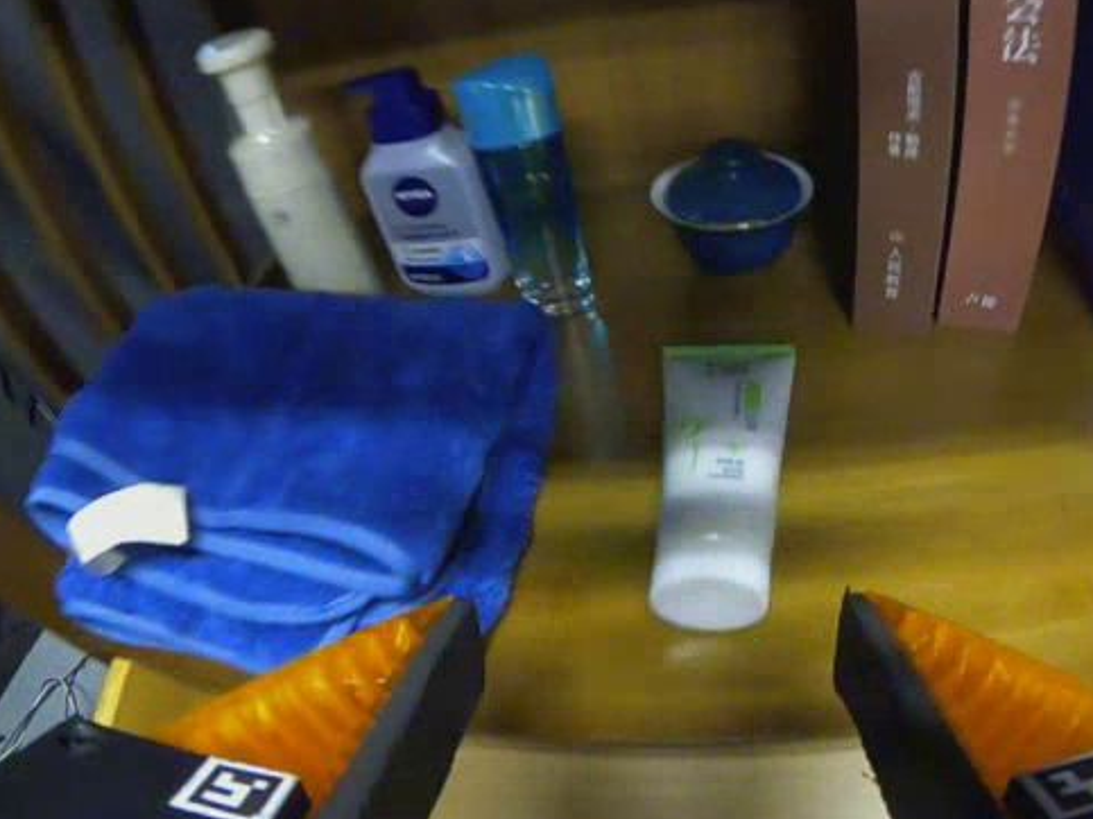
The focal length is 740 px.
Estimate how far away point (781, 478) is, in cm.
25.5
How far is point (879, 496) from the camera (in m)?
0.242
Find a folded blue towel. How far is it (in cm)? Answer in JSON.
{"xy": [306, 467], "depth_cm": 20.3}
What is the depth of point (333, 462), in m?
0.204
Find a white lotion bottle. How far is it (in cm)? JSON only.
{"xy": [431, 200], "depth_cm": 32.8}
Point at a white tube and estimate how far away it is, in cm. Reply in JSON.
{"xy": [723, 487], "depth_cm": 21.8}
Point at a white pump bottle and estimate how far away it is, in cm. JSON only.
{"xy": [283, 170], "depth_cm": 29.6}
